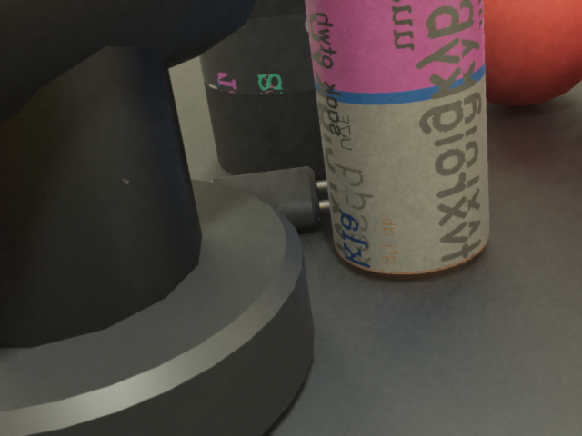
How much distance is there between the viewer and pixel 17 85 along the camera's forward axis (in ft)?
0.523

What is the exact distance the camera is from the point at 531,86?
1.198ft

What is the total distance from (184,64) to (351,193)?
333 millimetres

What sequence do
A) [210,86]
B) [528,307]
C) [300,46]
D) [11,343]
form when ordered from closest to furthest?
[11,343] < [528,307] < [300,46] < [210,86]

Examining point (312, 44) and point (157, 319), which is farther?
point (312, 44)

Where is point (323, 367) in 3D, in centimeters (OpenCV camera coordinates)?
(0.9, 4.2, 22.5)

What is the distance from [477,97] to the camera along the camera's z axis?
242 millimetres

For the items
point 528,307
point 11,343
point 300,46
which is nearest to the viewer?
point 11,343

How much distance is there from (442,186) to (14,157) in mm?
128

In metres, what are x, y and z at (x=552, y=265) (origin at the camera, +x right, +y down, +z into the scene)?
(0.083, 0.015, 0.257)

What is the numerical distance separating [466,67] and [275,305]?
93 mm

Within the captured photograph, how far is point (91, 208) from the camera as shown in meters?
0.181

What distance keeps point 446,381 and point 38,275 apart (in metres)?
0.107

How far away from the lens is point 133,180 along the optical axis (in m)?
0.186

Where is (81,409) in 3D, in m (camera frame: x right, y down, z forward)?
(-0.044, 0.040, 0.168)

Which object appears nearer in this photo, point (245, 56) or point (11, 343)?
point (11, 343)

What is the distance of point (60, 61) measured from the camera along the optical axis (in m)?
0.164

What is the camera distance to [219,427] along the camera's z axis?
7.29 inches

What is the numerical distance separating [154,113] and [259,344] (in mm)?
60

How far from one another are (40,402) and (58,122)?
0.059 m

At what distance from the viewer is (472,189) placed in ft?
0.824

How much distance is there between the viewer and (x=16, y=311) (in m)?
0.184
